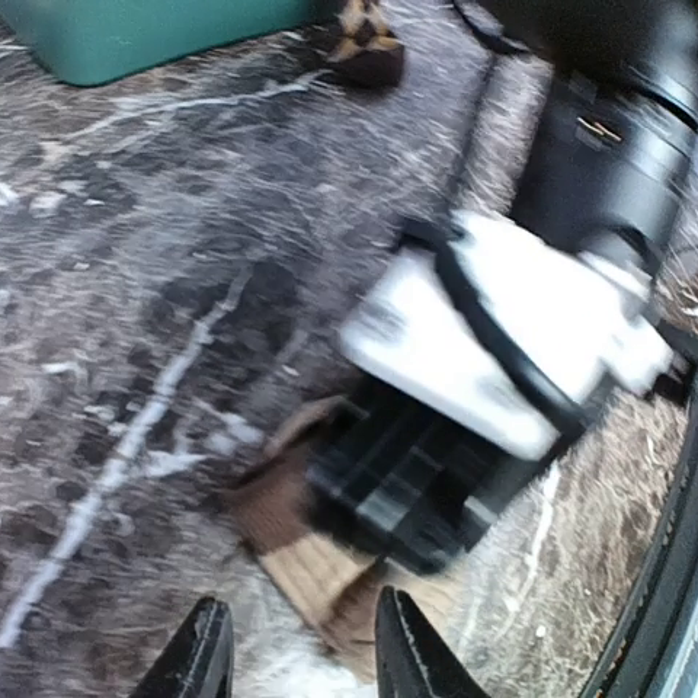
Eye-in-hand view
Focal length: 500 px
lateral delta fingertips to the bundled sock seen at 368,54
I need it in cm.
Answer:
Right 4.6 centimeters
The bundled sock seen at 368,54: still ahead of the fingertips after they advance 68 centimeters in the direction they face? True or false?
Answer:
False
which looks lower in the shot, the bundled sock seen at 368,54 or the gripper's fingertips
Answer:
The gripper's fingertips
